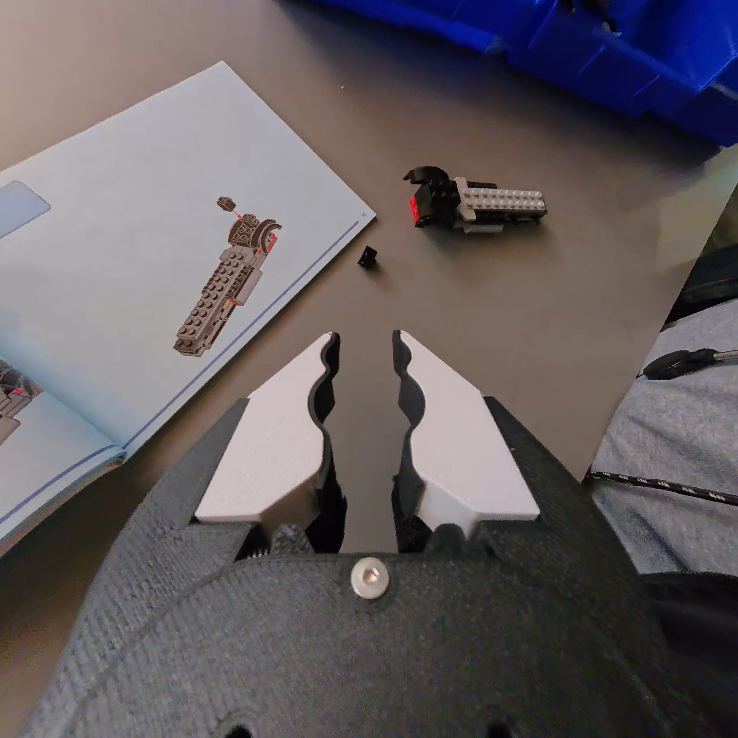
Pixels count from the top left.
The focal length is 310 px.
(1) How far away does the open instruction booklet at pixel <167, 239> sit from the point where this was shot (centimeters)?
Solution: 15.9 centimeters
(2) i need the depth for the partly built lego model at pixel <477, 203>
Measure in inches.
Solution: 8.7 inches
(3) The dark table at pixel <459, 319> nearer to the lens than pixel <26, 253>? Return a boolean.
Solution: False
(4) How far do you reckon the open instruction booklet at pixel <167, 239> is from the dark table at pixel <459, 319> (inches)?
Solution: 7.1 inches
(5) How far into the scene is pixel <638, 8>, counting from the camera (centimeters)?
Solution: 34.5 centimeters
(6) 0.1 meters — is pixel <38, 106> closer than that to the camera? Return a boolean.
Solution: False
